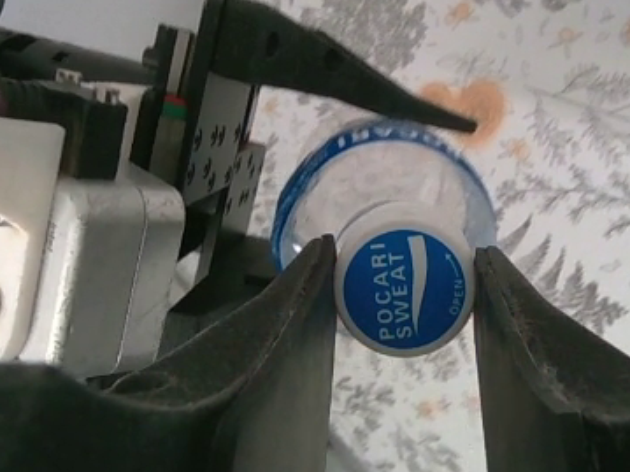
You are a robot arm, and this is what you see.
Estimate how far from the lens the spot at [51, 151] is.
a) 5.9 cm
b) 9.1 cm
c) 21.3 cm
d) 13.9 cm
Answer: d
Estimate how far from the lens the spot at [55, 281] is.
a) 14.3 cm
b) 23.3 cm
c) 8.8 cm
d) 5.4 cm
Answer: a
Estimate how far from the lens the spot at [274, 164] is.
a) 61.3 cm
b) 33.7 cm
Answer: a
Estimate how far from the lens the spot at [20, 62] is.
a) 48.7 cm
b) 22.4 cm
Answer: b
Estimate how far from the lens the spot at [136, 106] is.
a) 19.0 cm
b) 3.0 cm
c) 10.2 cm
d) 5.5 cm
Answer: a
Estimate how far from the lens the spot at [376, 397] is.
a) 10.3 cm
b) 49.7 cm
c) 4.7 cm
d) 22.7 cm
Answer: b
